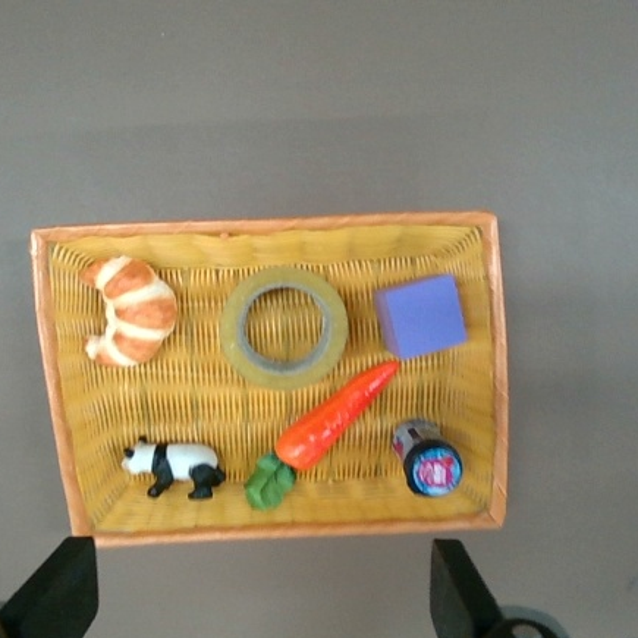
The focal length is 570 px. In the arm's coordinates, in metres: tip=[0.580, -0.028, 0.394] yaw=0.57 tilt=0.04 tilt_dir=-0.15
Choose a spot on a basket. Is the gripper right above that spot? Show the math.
Basket: at (182, 396)
Going straight down, the gripper lands at: (277, 384)
Gap right in the image: about -0.093 m
Gap up in the image: about -0.016 m
Image right, in the arm's axes = (cos(yaw), sin(yaw)) = (cos(0.57), sin(0.57)) = (0.842, 0.540)
Image up, in the arm's axes = (-sin(yaw), cos(yaw)) = (-0.540, 0.842)
Move = gap right * image right + gap up * image up = -0.093 * (0.842, 0.540) + (-0.016) * (-0.540, 0.842) = (-0.070, -0.064) m
New position = tip + move = (0.580, -0.028) + (-0.070, -0.064) = (0.510, -0.092) m
Length of the move = sqrt((-0.070)^2 + (-0.064)^2) = 0.095 m
Lined up (within 0.02 m)? 0.095 >= 0.02, so no
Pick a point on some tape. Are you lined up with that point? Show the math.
Tape: at (280, 374)
Going straight down, the gripper lands at: (277, 384)
Gap right in the image: about 0.003 m
Gap up in the image: about 0.010 m
Image right, in the arm's axes = (cos(yaw), sin(yaw)) = (cos(0.57), sin(0.57)) = (0.842, 0.540)
Image up, in the arm's axes = (-sin(yaw), cos(yaw)) = (-0.540, 0.842)
Move = gap right * image right + gap up * image up = 0.003 * (0.842, 0.540) + 0.010 * (-0.540, 0.842) = (-0.003, 0.010) m
New position = tip + move = (0.580, -0.028) + (-0.003, 0.010) = (0.577, -0.018) m
Length of the move = sqrt((-0.003)^2 + 0.010^2) = 0.010 m
Lined up (within 0.02 m)? 0.010 < 0.02, so yes
